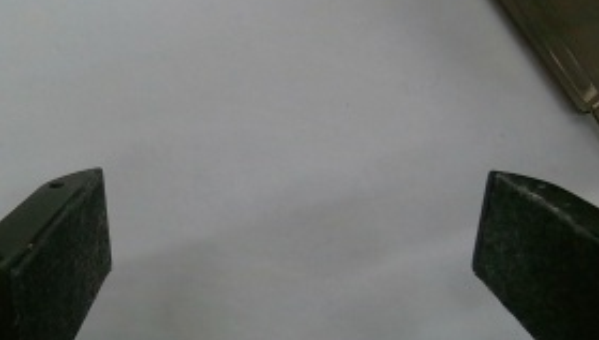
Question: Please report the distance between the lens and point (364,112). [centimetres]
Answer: Around 15.0 centimetres.

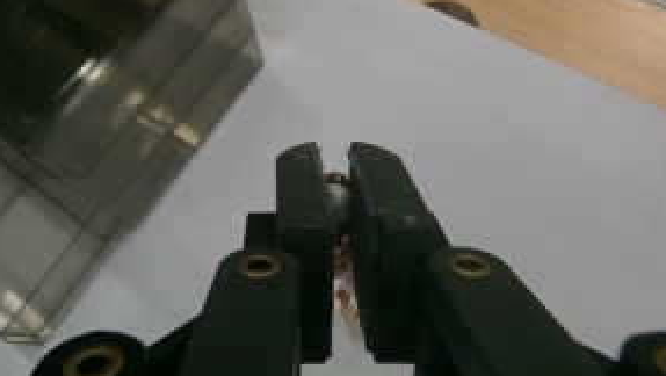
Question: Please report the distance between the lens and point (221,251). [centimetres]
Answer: Around 27.9 centimetres.

